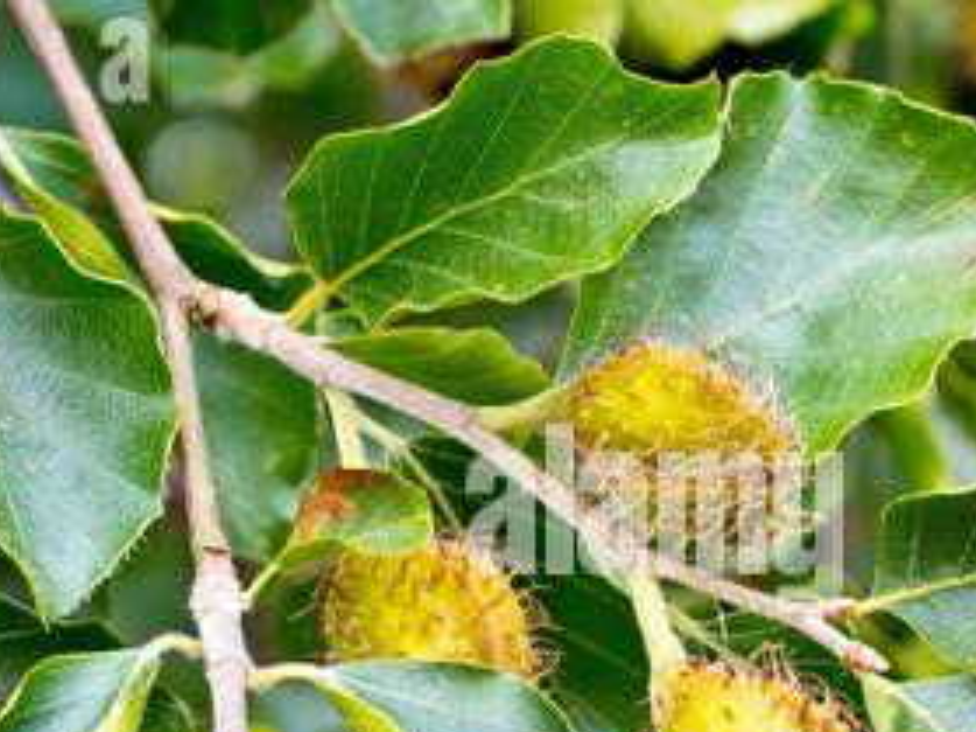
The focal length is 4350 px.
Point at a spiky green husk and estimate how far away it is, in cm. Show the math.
Position in the image: (683, 446)
Edge pixels: (575, 390), (792, 509)
Size in pixels = √((792 − 575)² + (509 − 390)²) = 247 px
Physical size ≈ 2.4 cm
Depth = focal length × physical size ÷ size in pixels = 4350 × 2.4 ÷ 247 = 42.3 cm
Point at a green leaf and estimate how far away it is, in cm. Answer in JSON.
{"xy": [830, 250], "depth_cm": 43.9}
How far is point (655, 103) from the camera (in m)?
0.422
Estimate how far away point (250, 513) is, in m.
0.465
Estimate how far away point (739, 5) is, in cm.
56.5
